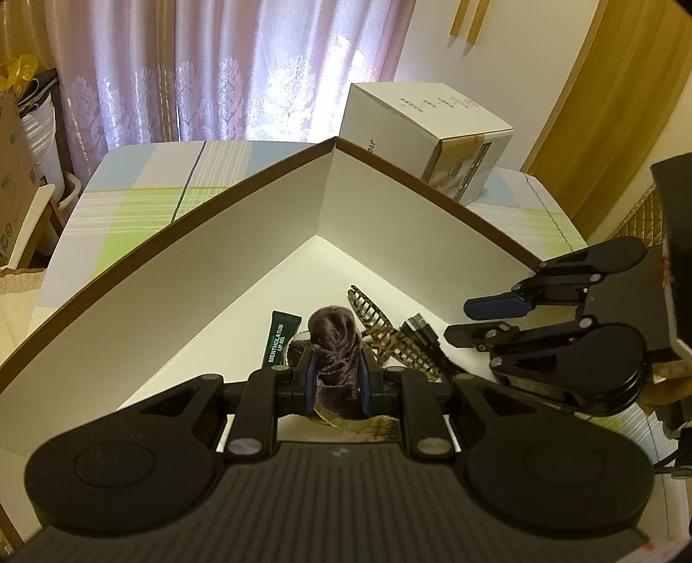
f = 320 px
Operator: Need the closer of the spot at (x=515, y=93) and the sheer pink patterned curtains at (x=225, y=74) to the camera.
Robot: The spot at (x=515, y=93)
Operator: Please report how much more distance separates the camera from the spot at (x=452, y=286) than from the spot at (x=177, y=261). Roughly is fine.
Robot: 4 inches
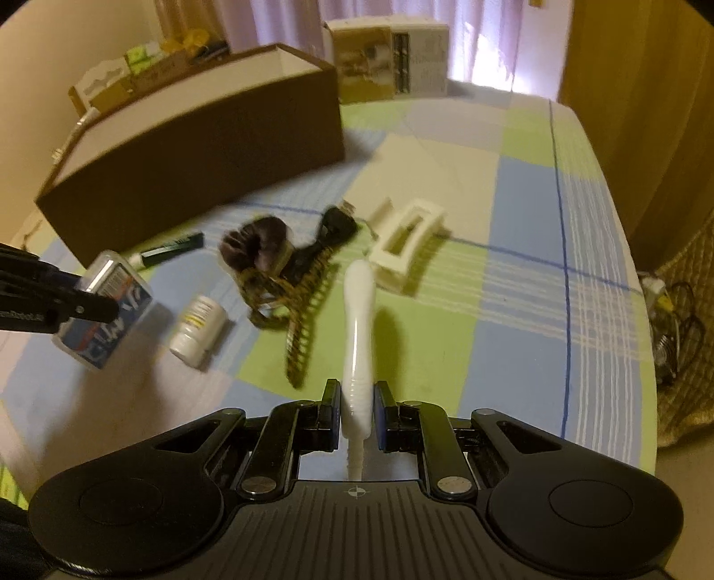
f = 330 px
Operator: Need the closer of the spot at (x=547, y=161) and the white curved handle at (x=359, y=321) to the camera.
Robot: The white curved handle at (x=359, y=321)
Operator: Please report how much more distance separates the camera from the spot at (x=406, y=66) than from the spot at (x=605, y=278). Roughly is fine.
Robot: 7 inches
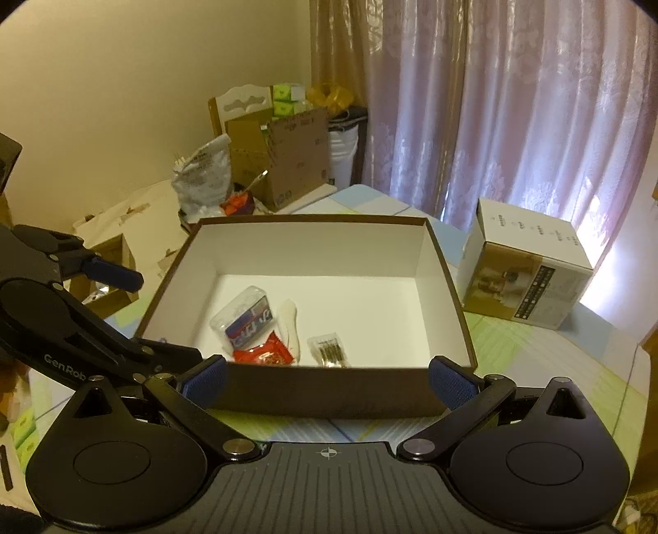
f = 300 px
Operator: Need the closer of the plain cream wall at (x=143, y=82) and the box at (x=329, y=392) to the camera.
Robot: The box
Operator: Please report how much more distance separates the camera from the spot at (x=257, y=208) than from the spot at (x=376, y=422). Roughly is fine.
Robot: 34 inches
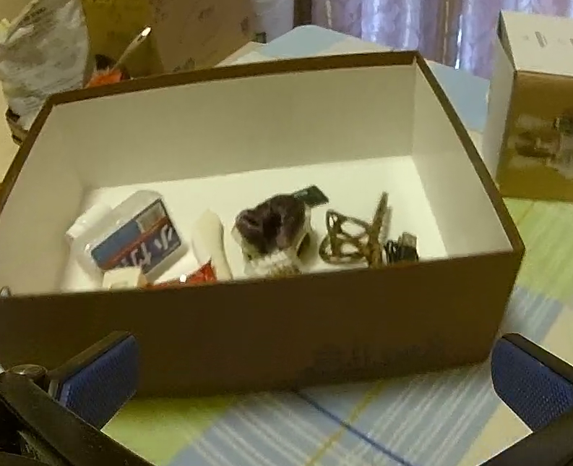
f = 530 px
Operator: Need the closer of the brown box at (x=246, y=336) and the spot at (x=540, y=263) to the camera.
Robot: The brown box at (x=246, y=336)
Operator: Please report how much more distance separates the camera from the spot at (x=141, y=8) than from the spot at (x=94, y=242). Roughly is fine.
Robot: 30 inches
